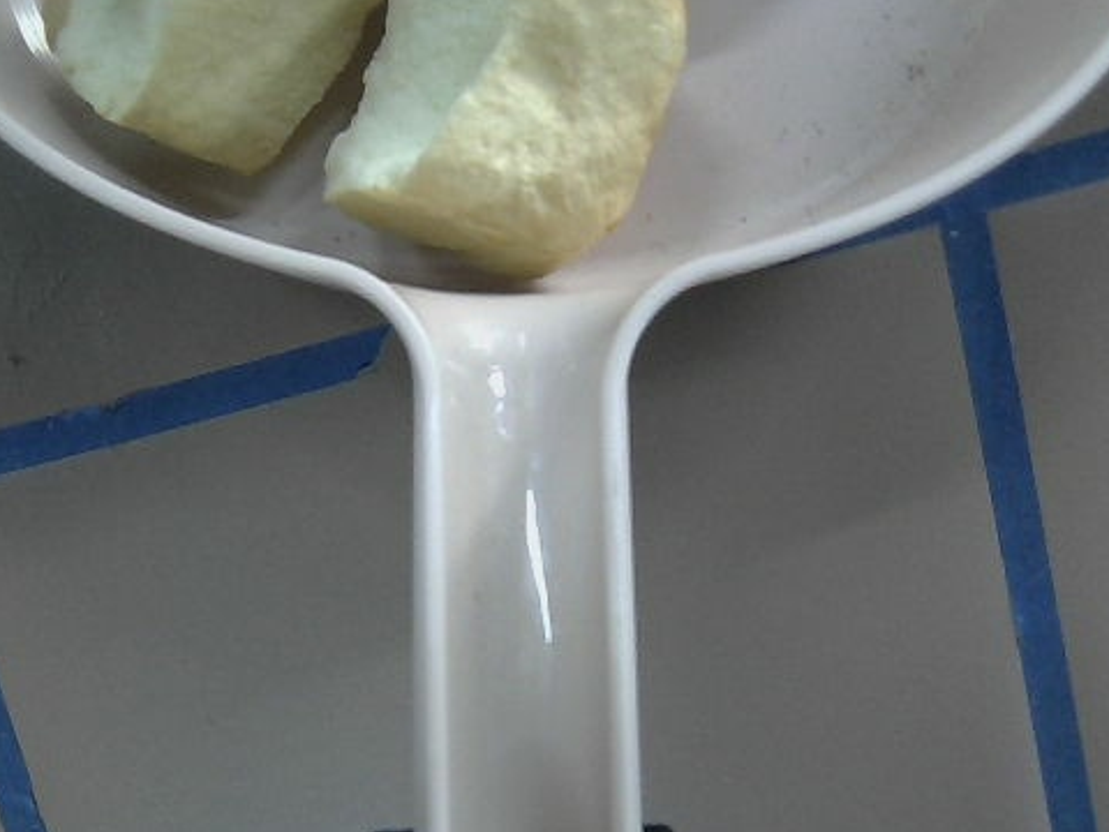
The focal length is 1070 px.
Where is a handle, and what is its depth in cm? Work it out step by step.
Location: (527, 659)
Edge pixels: (419, 679), (633, 675)
Size in pixels = √((633 - 419)² + (679 - 675)²) = 214 px
Actual size ≈ 2.8 cm
Depth = focal length · actual size / size in pixels = 1070 · 2.8 / 214 = 14.0 cm
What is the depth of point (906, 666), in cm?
24.2
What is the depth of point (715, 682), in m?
0.244
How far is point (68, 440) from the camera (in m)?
0.242
